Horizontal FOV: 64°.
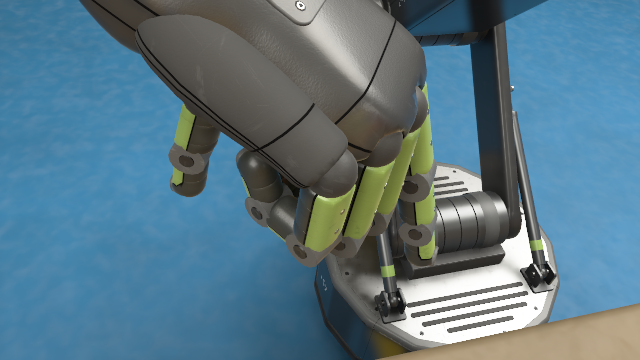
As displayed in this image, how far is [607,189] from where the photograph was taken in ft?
5.338

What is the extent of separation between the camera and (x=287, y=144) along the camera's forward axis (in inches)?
5.20

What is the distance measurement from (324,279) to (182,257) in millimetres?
419

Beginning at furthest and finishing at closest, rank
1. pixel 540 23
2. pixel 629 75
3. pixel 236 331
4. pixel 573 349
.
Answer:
pixel 540 23 → pixel 629 75 → pixel 236 331 → pixel 573 349

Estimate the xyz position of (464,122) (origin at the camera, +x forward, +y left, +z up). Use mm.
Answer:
(1794, -507, 202)

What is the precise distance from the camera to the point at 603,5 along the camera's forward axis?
2.500m

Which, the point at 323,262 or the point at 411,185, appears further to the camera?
the point at 323,262

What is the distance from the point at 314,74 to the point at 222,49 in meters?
0.025

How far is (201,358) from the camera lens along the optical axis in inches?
45.11

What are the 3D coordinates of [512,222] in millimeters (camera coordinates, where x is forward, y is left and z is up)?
(1050, -395, -87)

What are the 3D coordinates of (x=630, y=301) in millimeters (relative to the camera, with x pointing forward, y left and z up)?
(1347, -818, -320)

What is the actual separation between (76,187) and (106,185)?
0.264 ft

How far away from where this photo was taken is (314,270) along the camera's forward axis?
132.8 centimetres

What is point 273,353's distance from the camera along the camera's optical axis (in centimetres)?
116.8

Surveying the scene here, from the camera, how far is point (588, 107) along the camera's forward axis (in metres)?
1.918

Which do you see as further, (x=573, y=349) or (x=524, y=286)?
(x=524, y=286)

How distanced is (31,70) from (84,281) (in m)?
0.930

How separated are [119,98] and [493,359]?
162.0 cm

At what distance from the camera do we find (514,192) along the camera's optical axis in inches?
41.24

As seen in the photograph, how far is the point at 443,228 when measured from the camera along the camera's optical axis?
100.6 centimetres

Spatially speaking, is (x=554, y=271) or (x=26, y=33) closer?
(x=554, y=271)

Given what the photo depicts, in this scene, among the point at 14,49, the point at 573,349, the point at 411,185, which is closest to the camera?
the point at 411,185

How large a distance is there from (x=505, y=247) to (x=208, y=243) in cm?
74.1
